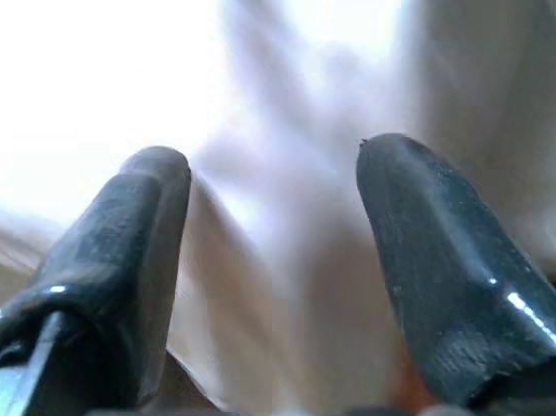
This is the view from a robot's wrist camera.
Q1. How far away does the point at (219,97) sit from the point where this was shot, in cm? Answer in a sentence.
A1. Relative to the camera, the point at (219,97) sits at a depth of 10 cm.

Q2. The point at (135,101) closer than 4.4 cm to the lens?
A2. no

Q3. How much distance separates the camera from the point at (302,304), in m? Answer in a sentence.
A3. The point at (302,304) has a depth from the camera of 0.12 m.

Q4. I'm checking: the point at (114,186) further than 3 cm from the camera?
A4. yes

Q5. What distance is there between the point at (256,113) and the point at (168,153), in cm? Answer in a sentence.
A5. The point at (168,153) lies at a distance from the point at (256,113) of about 3 cm.

